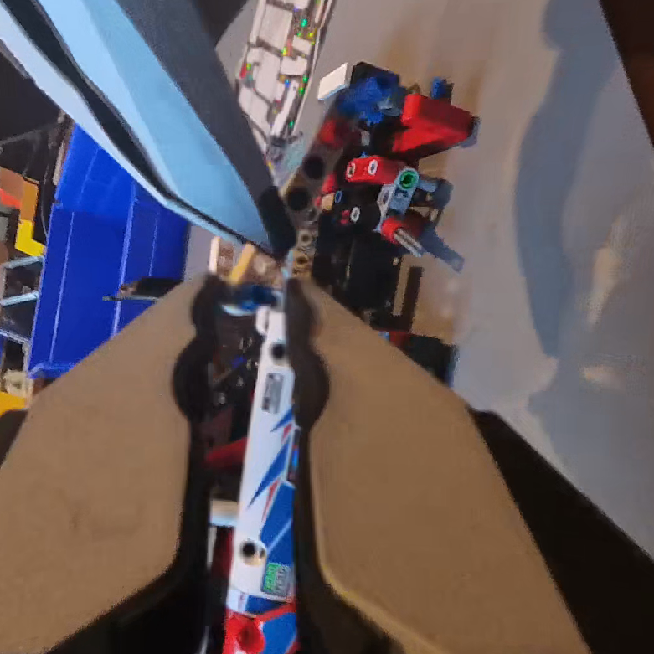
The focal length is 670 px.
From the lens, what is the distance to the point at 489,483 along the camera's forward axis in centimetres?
8.6

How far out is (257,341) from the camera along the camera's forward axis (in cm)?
22.8

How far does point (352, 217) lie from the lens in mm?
229

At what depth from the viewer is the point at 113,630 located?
0.210 ft

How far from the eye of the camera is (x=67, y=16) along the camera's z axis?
0.351 feet

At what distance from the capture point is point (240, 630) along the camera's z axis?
205mm

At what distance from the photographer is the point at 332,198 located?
0.810ft

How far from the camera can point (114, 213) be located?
762mm
